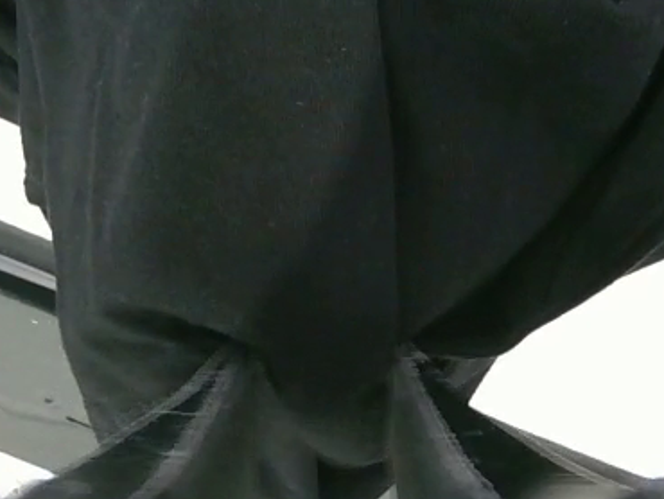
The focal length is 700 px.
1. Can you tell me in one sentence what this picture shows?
A close-up of dark, draped fabric with folds fills most of the view, with the blurry fingers of a gripper at the bottom edge.
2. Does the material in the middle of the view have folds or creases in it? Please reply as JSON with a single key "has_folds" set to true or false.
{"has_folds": true}
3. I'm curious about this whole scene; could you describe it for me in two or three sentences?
A large piece of black or very dark cloth hangs across most of the view, creased and gathered toward the bottom, where two blurry gripper fingers reach in. Behind it, on the left, there is a greyish surface with a pale strip running along it. Bright white areas show at the left and right sides.
4. So how far away from us is the black cloth at pixel (332,133) in this picture? Roughly is fine.
About 0.12 m.
